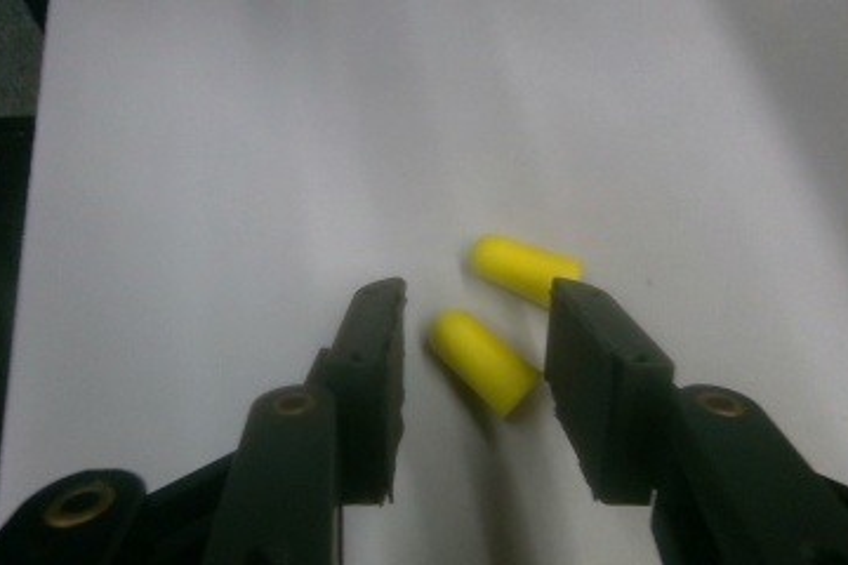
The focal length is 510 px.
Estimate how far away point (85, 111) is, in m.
0.132
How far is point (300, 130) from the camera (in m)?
0.134
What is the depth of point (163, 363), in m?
0.110
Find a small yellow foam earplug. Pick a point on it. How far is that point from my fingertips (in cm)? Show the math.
Where the fingertips would meet: pixel (470, 312), depth ~ 11.2 cm
Small yellow foam earplug: pixel (477, 356), depth ~ 10.4 cm
Ahead = object depth - fingertip depth = 10.4 - 11.2 = -0.8 cm
Right of the fingertips ~ 0.1 cm
Down from the fingertips ~ 0.9 cm
Straight-line distance = sqrt(ahead**2 + right**2 + down**2) = sqrt((-0.8)**2 + 0.1**2 + 0.9**2) = 1.2 cm
